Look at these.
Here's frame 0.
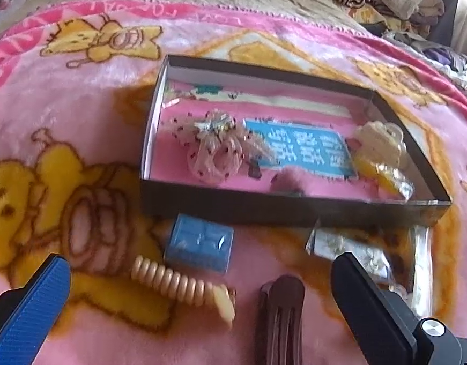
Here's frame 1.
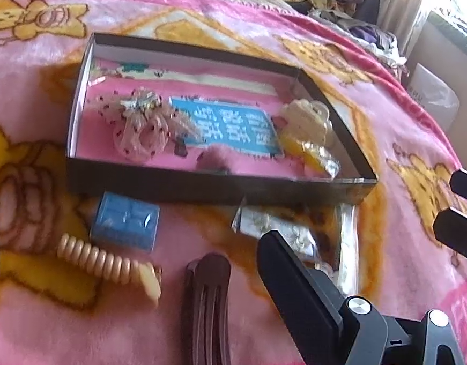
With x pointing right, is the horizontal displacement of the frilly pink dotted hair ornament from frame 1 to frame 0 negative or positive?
Positive.
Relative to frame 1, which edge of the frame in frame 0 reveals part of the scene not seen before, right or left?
Left.
